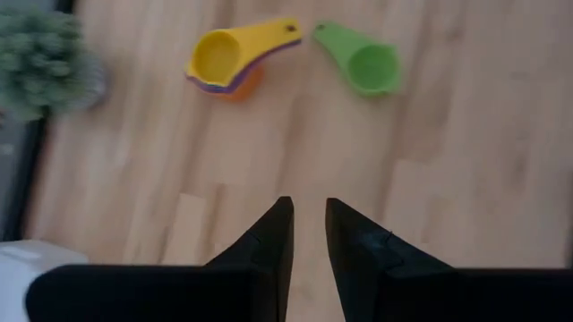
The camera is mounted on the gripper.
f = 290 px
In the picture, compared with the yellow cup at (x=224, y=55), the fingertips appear lower.
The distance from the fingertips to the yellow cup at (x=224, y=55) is 12 in.
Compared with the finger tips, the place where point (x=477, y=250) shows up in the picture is lower.
